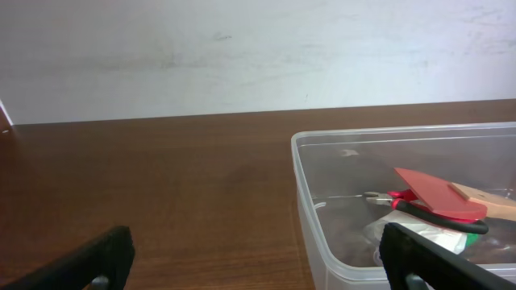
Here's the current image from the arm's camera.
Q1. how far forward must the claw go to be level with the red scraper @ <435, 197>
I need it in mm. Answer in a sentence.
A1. In the pointing direction, the distance still to close between the jaws and the red scraper @ <435, 197> is 149 mm.

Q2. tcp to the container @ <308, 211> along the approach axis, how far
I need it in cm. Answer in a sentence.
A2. The approach depth from the fingertips to the container @ <308, 211> is about 9.2 cm.

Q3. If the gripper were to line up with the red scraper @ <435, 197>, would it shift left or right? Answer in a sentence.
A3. In this image, the red scraper @ <435, 197> sits on the gripper's right.

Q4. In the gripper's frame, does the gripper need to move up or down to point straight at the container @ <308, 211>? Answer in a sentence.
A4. In gripper coordinates, the vertical direction toward the container @ <308, 211> is down.

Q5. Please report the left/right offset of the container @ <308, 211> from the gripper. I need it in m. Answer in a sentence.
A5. Relative to the jaws, the side-to-side position of the container @ <308, 211> is 0.039 m to the right.

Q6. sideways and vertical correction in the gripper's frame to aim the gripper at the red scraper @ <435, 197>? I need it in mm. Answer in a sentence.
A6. To line the gripper up with the red scraper @ <435, 197> in its own frame, it should move 185 mm to the right and 96 mm down.

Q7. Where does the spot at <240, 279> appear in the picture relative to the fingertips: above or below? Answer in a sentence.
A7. In the picture, the spot at <240, 279> is below the fingertips.

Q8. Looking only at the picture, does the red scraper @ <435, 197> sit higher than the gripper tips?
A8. Yes.

